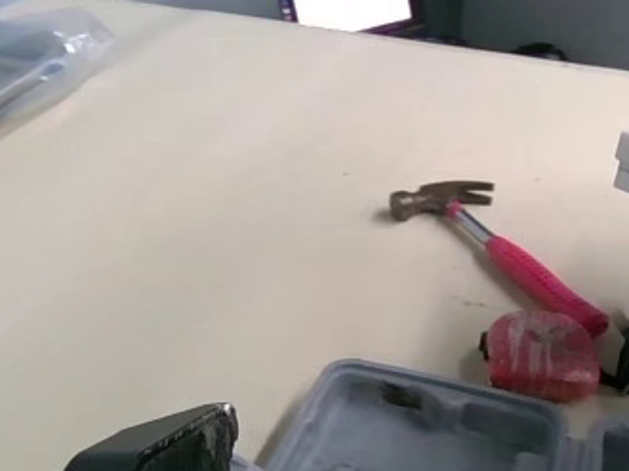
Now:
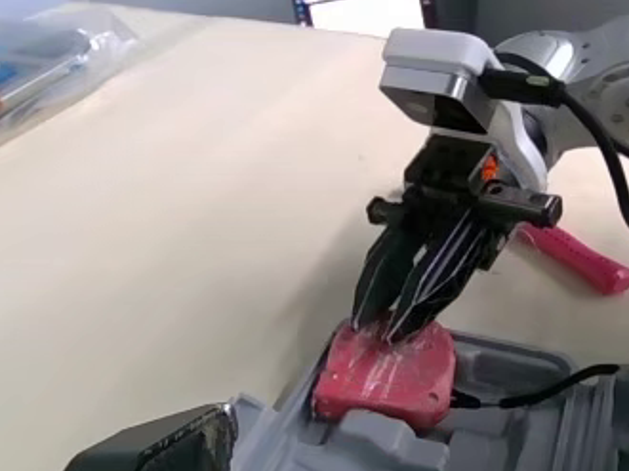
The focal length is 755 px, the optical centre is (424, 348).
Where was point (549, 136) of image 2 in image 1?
moved
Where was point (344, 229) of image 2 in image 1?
[328, 256]
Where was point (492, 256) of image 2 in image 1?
moved
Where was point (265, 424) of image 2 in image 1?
out of view
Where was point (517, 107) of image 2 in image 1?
moved
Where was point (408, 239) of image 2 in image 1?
moved
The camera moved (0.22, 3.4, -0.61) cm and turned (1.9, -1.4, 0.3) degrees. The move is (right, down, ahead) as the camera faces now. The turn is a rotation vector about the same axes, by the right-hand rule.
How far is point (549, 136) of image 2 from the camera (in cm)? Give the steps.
Same point in image 1: it moved, so can't triangulate
Depth: about 36.9 cm
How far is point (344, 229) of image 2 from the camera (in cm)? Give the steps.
Same point in image 1: (328, 256)
Lens distortion: small
Corrected for the turn = (328, 256) rotated by (-1.9, 1.4, -0.3) degrees = (347, 282)
Disparity in y = 282 - 229 = 53 px
Pixels from centre = 282 - 348 = -66 px
Depth = (focal length * move down - pixels from centre * move ahead) / disparity = (755 * 3.4 - (-66) * (-0.61)) / 53 = (2567 - 40.26) / 53 = 2526.74 / 53 = 47.7 cm
